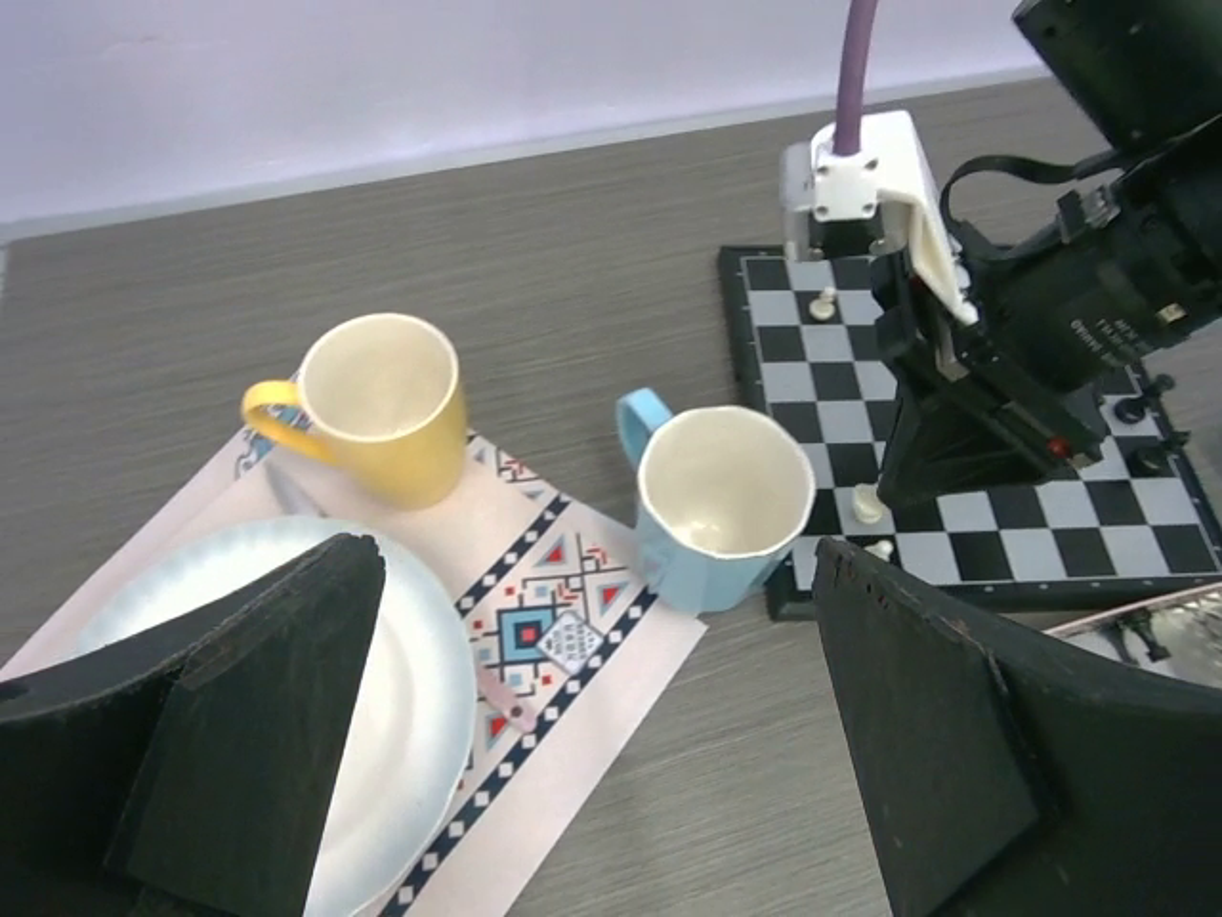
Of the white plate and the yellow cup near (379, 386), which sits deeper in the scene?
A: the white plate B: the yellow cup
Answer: B
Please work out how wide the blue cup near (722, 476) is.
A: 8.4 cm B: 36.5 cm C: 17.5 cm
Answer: A
